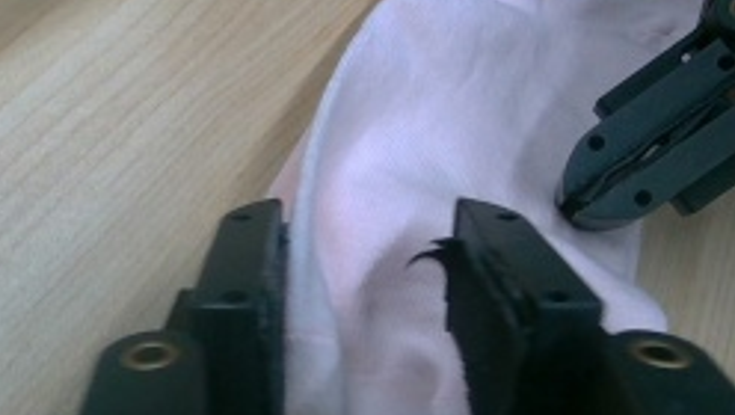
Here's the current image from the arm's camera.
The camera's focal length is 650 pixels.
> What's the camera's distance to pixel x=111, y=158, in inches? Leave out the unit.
4.8
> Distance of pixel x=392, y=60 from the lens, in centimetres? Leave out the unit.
14.0
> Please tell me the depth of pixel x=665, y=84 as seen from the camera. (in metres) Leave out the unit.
0.134
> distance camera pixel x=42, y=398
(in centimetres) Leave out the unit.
9.6
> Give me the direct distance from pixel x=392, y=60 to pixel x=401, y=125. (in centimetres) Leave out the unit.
1.6
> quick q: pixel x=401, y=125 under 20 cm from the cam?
Yes
